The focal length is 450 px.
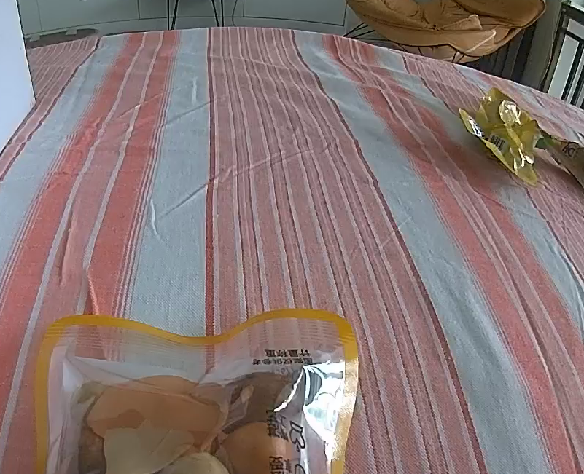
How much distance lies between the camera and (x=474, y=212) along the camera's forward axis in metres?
0.240

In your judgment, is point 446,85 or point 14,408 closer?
point 14,408

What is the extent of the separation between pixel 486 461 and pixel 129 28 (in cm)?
290.0

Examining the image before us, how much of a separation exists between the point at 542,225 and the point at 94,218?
0.821ft

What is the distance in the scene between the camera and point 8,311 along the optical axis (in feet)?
0.462

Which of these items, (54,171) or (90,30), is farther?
(90,30)

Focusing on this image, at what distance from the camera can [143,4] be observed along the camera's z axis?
2394 millimetres

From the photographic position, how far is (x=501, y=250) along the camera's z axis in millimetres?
217

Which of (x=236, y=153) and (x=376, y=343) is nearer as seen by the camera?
(x=376, y=343)

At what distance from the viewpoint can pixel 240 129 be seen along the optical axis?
0.890 ft

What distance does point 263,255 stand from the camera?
18.2 centimetres

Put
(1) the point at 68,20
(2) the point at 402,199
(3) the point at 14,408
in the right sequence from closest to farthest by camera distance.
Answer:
(3) the point at 14,408 < (2) the point at 402,199 < (1) the point at 68,20

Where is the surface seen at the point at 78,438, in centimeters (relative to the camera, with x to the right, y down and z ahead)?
(-5.1, 4.7, 9.1)

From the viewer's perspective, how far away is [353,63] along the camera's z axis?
424 millimetres

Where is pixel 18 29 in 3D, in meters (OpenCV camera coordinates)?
(-0.172, -0.157, 0.246)

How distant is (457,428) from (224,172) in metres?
0.161

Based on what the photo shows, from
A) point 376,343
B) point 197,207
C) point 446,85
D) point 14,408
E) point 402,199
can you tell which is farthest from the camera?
point 446,85

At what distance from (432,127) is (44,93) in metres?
0.297

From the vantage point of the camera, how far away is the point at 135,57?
14.99 inches

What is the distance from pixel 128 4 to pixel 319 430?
2887 millimetres

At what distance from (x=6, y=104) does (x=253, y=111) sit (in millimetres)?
160

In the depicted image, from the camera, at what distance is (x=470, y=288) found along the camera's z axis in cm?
18.9

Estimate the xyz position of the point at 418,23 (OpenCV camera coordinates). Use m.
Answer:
(0.556, -0.925, 1.707)
